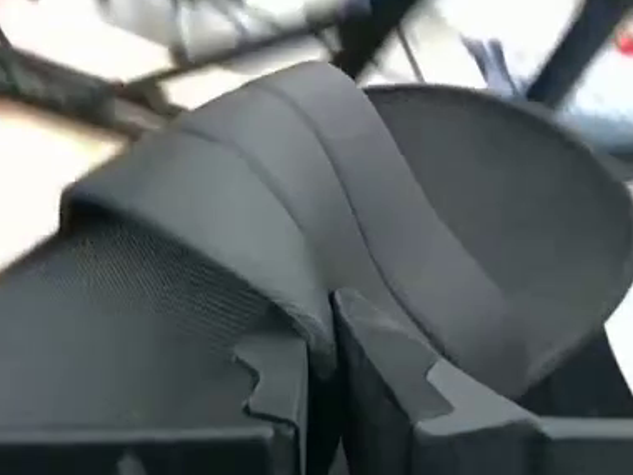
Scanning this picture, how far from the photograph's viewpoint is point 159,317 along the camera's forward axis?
101 millimetres

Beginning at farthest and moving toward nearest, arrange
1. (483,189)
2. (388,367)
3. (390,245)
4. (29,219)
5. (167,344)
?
(29,219) → (483,189) → (390,245) → (167,344) → (388,367)

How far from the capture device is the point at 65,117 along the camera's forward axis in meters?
0.509

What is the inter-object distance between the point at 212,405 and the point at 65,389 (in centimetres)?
5.0

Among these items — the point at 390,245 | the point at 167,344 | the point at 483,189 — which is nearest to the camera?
the point at 167,344

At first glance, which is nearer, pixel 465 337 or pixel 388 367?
pixel 388 367

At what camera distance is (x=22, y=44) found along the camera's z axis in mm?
529

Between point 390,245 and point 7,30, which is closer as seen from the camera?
point 390,245

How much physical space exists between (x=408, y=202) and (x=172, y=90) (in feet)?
1.650

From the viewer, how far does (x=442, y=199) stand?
0.166 meters

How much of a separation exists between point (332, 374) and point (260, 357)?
19 millimetres

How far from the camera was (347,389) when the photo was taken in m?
0.085

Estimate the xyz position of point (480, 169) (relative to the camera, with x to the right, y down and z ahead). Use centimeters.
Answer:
(5.0, -2.1, 17.1)

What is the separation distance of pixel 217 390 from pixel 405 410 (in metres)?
0.022

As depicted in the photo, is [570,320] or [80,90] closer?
[570,320]

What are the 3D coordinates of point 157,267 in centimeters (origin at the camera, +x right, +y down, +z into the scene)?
(-3.1, 0.6, 10.4)

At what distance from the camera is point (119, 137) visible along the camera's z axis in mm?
534

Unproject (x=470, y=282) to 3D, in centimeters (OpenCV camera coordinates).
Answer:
(4.1, 1.2, 14.9)

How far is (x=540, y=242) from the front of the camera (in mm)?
166

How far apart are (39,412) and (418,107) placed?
13.6 centimetres

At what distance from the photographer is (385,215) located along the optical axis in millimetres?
136

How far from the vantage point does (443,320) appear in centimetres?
13.9

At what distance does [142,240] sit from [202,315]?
2.0cm
